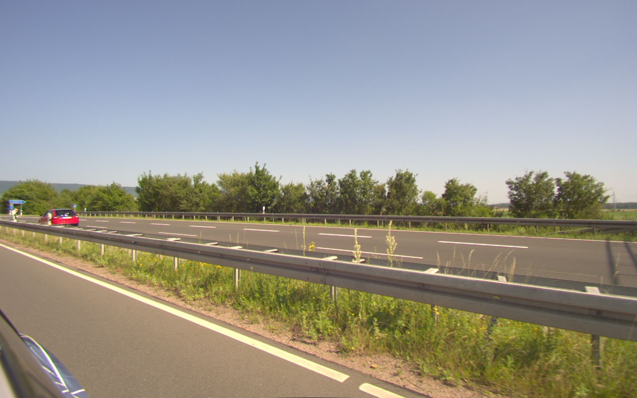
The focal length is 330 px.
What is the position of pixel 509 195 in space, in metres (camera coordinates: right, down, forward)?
(13.04, -0.16, 22.04)

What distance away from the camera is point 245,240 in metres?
15.3

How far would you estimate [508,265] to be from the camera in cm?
849

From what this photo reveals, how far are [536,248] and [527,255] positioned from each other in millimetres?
1757

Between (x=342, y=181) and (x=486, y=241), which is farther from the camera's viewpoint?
(x=342, y=181)

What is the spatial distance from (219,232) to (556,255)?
16038 mm

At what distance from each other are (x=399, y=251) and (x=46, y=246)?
1263 cm

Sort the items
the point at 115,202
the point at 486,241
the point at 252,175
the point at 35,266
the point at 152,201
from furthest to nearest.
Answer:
the point at 115,202
the point at 152,201
the point at 252,175
the point at 486,241
the point at 35,266

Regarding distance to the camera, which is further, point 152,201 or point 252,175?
point 152,201

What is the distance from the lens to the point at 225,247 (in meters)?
13.2

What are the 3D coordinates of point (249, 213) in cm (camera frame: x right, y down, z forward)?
(-638, 150, 3302)

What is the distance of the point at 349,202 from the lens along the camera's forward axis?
2893 cm

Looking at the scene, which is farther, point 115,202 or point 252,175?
point 115,202

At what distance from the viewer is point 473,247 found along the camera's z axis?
455 inches

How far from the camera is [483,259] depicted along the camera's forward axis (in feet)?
30.6

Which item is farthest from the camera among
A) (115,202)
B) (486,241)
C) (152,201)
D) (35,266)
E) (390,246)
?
(115,202)

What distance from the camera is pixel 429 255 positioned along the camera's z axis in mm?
10213

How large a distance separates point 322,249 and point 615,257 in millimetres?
8614

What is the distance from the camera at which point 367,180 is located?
82.0 ft

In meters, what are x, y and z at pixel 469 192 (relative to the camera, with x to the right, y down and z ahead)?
(10.78, -0.38, 22.87)

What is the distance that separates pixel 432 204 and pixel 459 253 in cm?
1325

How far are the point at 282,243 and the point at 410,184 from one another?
42.6ft

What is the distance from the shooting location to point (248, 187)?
113 ft
